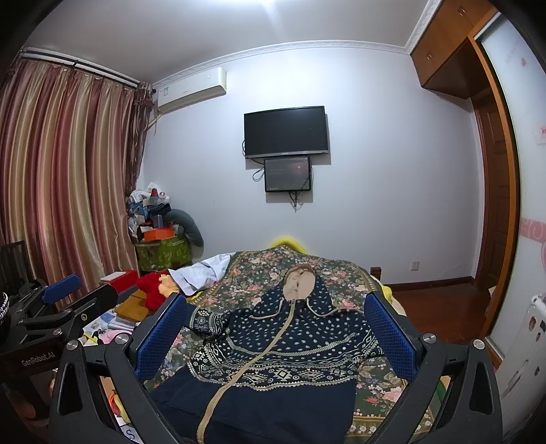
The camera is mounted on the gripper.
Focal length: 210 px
Q: If you stretched a string from point (354, 141) straight to point (151, 257), how long would it be, in m?
A: 2.12 m
Q: If you stretched a string from point (209, 248) straight to point (429, 184), how long would it be, in m?
A: 2.28 m
Q: If you stretched a string from point (330, 154) straight to point (132, 224), how long would it be, in m?
A: 2.02 m
Q: Please tell me the depth of point (110, 205) as seen from the camera. Answer in m.
A: 1.55 m
Q: Depth of point (132, 224) from the viewer, in m?
A: 1.78 m
Q: Let me know the depth of point (209, 248). Answer in m.
A: 2.09 m
